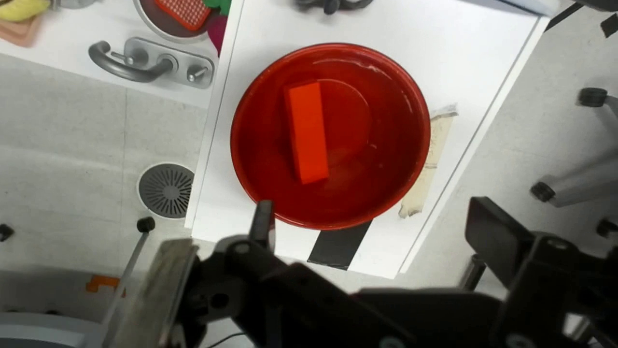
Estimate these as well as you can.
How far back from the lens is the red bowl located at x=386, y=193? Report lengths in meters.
About 0.303 m from the camera.
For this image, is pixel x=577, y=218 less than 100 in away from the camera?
yes
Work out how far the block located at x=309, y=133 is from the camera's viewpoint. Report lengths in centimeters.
Approximately 30.0 cm.
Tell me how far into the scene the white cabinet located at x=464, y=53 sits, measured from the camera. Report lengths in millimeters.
Estimated at 304 mm.
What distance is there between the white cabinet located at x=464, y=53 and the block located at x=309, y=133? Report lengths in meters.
~0.150 m
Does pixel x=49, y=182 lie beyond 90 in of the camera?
no
